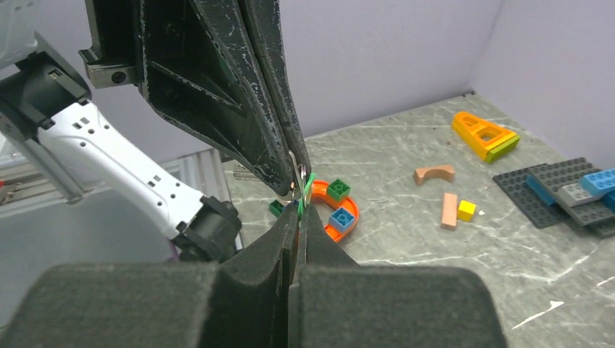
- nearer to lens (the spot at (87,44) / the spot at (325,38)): the spot at (87,44)
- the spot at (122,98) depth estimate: 58.7 cm
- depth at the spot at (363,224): 57.8 cm
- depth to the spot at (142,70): 13.7 cm
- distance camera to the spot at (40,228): 58.7 cm
